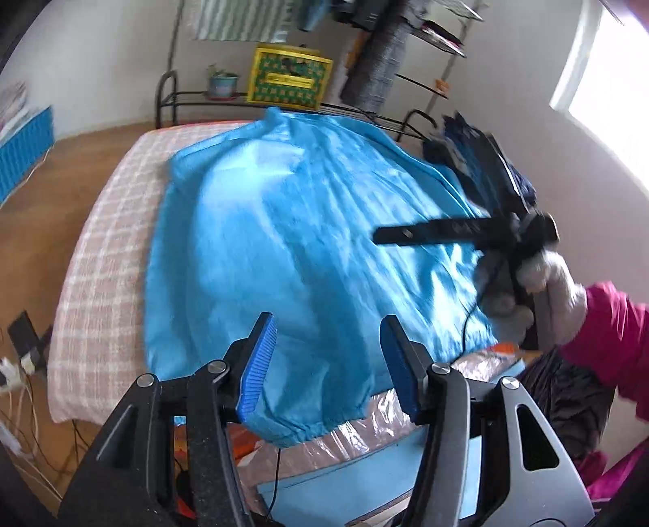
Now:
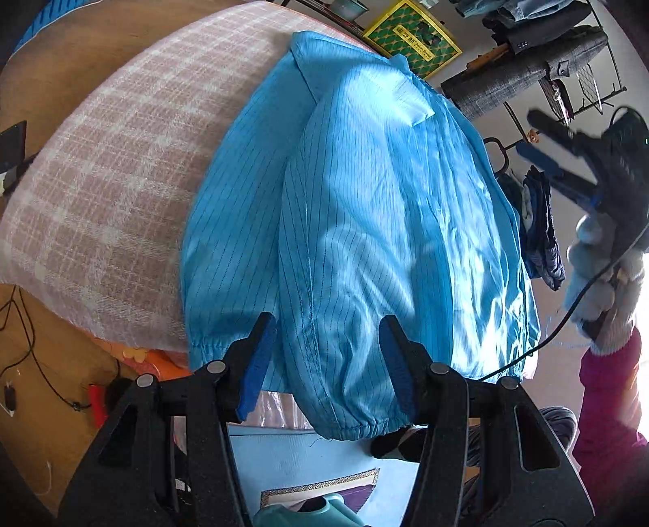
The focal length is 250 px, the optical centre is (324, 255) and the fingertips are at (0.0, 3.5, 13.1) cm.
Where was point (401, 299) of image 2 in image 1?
[305, 329]
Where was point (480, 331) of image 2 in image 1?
[424, 309]
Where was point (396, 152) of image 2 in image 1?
[276, 210]
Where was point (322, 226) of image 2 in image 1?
[207, 312]
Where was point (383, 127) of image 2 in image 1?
[259, 196]
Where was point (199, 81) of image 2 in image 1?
[121, 247]
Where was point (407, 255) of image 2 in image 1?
[303, 292]
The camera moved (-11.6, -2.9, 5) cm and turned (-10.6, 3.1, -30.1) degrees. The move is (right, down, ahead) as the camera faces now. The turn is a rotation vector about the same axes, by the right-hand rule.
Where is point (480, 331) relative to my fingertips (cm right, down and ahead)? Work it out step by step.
In image 1: (424, 309)
Lens distortion: too large to triangulate
Depth ≈ 24.5 cm
Right of the camera ≈ 18.5 cm
Down from the camera ≈ 9.1 cm
From the fingertips = (right, down, depth) - fingertips = (18.5, 9.1, 24.5) - (0.0, 3.5, 13.1) = (18.5, 5.6, 11.4) cm
Between the fingers? no
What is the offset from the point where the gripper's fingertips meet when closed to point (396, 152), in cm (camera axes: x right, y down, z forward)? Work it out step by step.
In image 1: (276, 210)
Lens distortion: too large to triangulate
Depth ≈ 25.7 cm
Right of the camera ≈ 8.1 cm
Down from the camera ≈ -11.7 cm
From the fingertips = (right, down, depth) - fingertips = (8.1, -11.7, 25.7) - (0.0, 3.5, 13.1) = (8.1, -15.2, 12.6) cm
Between the fingers? no
